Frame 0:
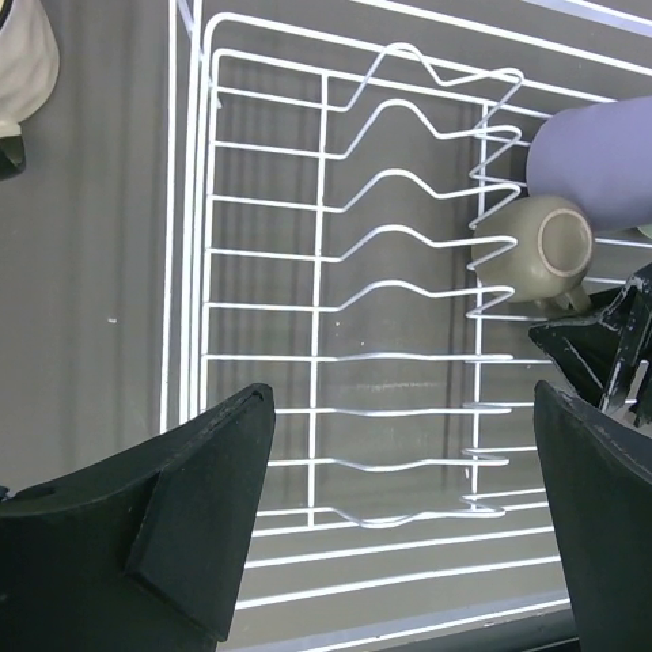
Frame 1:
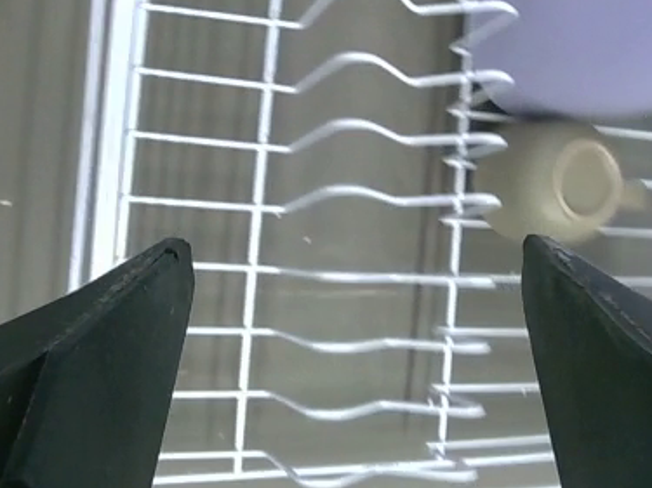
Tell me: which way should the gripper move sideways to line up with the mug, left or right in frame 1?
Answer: right
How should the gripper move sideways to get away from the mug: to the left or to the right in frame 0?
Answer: left
